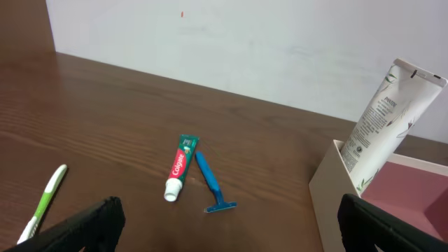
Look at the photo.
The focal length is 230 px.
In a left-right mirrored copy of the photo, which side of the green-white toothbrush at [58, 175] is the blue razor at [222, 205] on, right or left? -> left
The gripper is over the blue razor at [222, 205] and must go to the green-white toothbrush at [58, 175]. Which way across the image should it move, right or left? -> left
